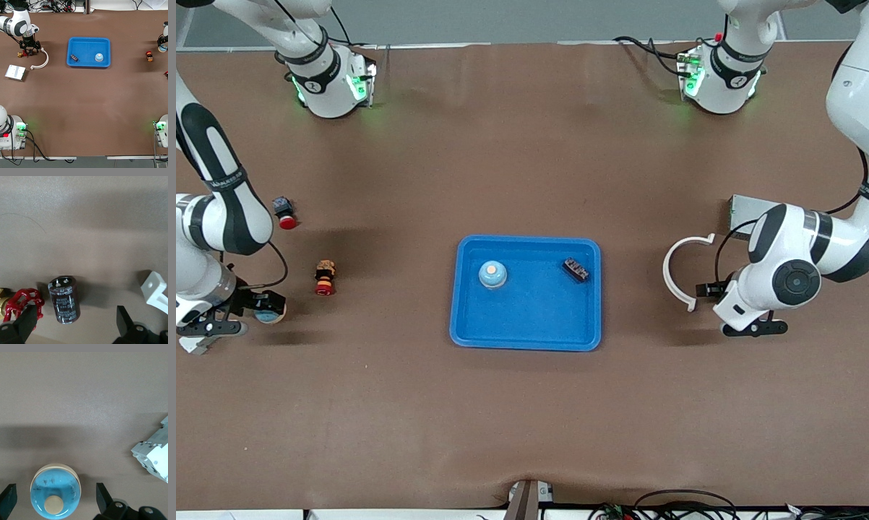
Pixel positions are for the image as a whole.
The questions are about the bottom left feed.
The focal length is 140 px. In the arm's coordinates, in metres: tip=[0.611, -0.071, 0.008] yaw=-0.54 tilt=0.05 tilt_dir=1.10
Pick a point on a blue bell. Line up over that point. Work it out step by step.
Blue bell: at (55, 491)
Spot straight below the gripper: (56, 485)
Gap right in the picture ≈ 0.000 m
Gap up in the picture ≈ 0.004 m
Picture right, in the arm's axes = (cos(yaw), sin(yaw)) = (cos(-0.54), sin(-0.54)) = (0.858, -0.514)
Picture up, in the arm's axes = (-sin(yaw), cos(yaw)) = (0.514, 0.858)
Move = gap right × picture right + gap up × picture up = 0.000 × (0.858, -0.514) + 0.004 × (0.514, 0.858) = (0.002, 0.003) m
New position = tip + move = (0.611, -0.071) + (0.002, 0.003) = (0.613, -0.068) m
Length of the move = √(0.002² + 0.003²) = 0.004 m
Lined up to begin with (within 0.02 m)? 0.004 < 0.02, so yes
